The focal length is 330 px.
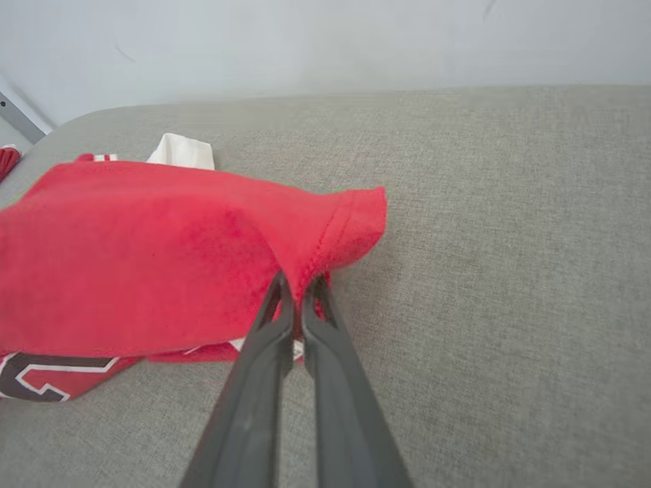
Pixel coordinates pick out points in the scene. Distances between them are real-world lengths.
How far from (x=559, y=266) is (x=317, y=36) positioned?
0.391 m

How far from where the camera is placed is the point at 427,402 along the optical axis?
4.84 inches

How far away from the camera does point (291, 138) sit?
25.9 cm

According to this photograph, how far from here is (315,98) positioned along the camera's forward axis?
11.90 inches

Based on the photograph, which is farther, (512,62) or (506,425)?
(512,62)

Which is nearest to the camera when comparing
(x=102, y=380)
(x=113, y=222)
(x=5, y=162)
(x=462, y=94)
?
(x=113, y=222)

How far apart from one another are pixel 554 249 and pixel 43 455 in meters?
0.270

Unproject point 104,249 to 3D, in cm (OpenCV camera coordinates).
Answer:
(-9.7, 0.2, 14.0)

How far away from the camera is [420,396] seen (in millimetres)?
125

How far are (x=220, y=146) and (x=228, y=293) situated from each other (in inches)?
7.26

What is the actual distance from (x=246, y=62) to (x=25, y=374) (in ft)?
1.504

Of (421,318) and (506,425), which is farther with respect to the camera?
(421,318)

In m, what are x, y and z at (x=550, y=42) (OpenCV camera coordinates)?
(0.213, -0.191, 0.330)

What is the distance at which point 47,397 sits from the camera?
0.163 metres

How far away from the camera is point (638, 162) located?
0.552ft

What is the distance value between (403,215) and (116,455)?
0.185 m

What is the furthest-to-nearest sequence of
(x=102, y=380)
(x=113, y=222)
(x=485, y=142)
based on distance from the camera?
(x=485, y=142)
(x=102, y=380)
(x=113, y=222)

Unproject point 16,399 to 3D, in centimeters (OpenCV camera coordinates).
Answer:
(-18.6, 9.3, 17.7)

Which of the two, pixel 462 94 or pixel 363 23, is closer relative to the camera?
pixel 462 94

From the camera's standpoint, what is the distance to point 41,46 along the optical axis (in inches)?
24.48

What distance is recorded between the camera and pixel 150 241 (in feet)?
0.441

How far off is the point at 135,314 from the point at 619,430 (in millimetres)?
189

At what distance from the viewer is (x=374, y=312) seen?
15.0cm
